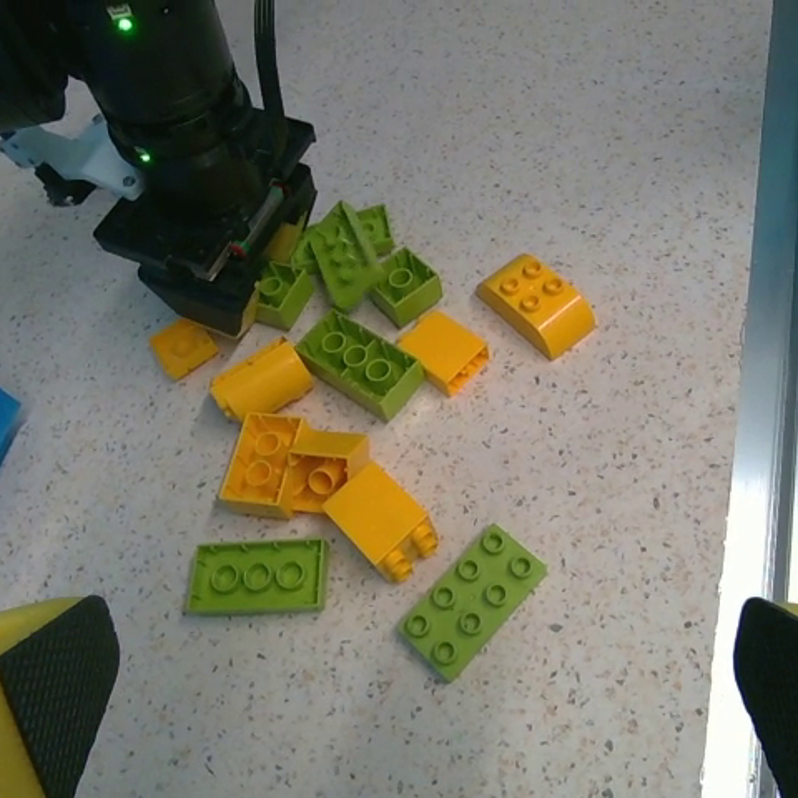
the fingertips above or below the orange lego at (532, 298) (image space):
below
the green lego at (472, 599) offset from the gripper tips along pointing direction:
6 inches
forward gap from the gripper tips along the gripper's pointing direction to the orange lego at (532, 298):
10 inches
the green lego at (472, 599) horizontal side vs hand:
right
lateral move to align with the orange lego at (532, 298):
right 2 inches
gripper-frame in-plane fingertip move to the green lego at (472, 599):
right 1 inch, down 5 inches
